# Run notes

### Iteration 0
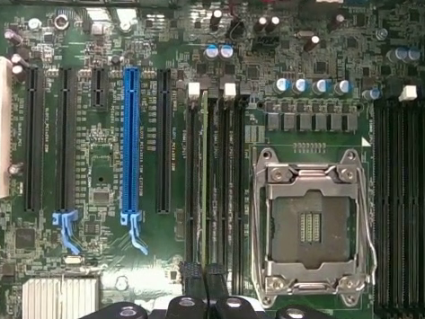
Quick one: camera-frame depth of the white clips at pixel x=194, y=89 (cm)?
approximately 21.1 centimetres

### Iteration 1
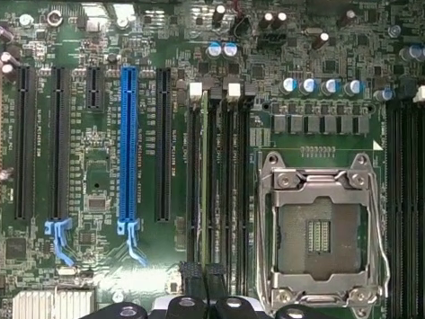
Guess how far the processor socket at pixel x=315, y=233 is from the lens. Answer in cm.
approximately 22.3 centimetres
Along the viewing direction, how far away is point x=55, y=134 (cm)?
approximately 20.3 centimetres
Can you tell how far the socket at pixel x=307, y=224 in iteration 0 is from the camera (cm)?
approximately 23.6 centimetres
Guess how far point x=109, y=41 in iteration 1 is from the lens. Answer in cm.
approximately 20.9 centimetres
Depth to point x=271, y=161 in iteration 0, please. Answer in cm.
approximately 23.4 centimetres
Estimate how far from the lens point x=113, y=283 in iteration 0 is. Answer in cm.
approximately 22.5 centimetres
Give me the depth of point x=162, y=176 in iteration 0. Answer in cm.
approximately 22.5 centimetres
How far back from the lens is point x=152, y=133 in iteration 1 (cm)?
approximately 21.3 centimetres
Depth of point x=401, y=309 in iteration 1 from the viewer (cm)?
approximately 23.1 centimetres
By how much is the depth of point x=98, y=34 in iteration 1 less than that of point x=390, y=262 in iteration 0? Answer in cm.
3.6 centimetres
